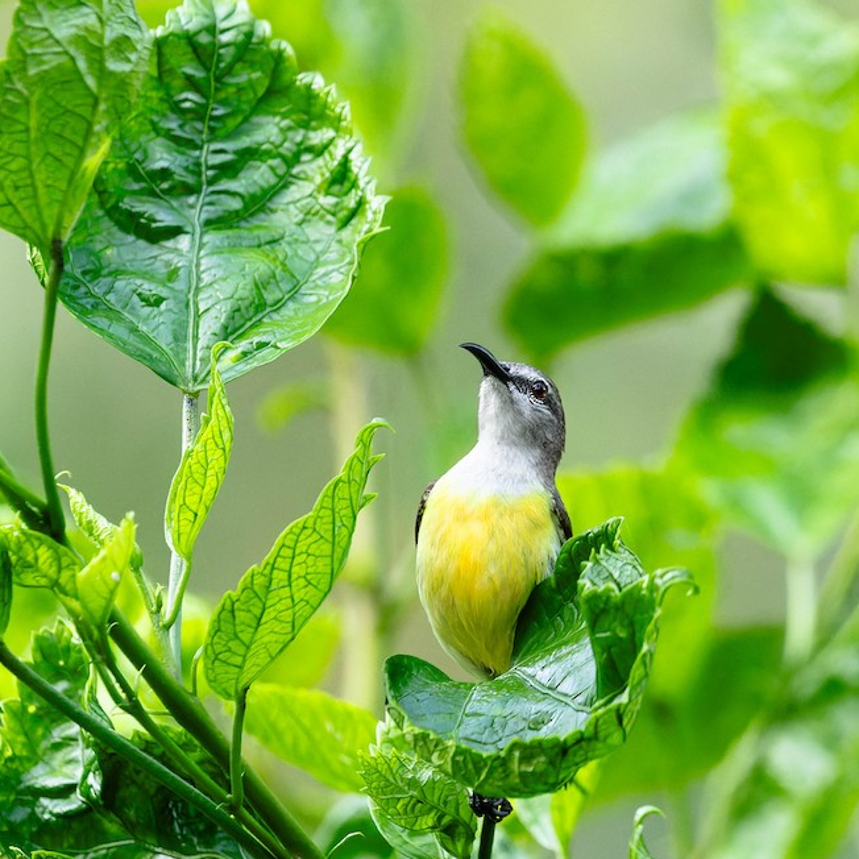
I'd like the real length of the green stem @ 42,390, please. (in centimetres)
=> 5.5 centimetres
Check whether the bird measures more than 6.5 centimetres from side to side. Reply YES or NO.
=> NO
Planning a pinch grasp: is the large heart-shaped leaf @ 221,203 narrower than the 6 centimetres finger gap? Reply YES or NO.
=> NO
